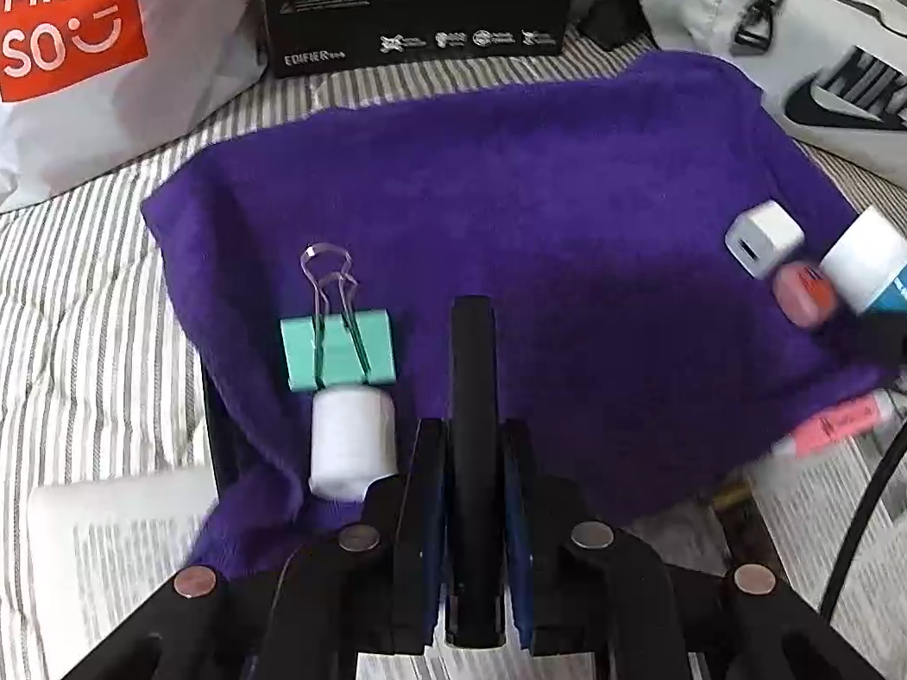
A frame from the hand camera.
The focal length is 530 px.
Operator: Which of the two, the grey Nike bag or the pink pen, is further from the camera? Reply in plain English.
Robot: Of the grey Nike bag and the pink pen, the one farther from the camera is the grey Nike bag.
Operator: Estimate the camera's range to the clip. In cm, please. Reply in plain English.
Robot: Relative to the camera, the clip sits at a depth of 19.4cm.
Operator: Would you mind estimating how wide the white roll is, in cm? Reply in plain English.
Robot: The white roll measures 2.7cm across.
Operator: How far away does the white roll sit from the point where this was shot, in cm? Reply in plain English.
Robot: The white roll is at a depth of 16.0cm.
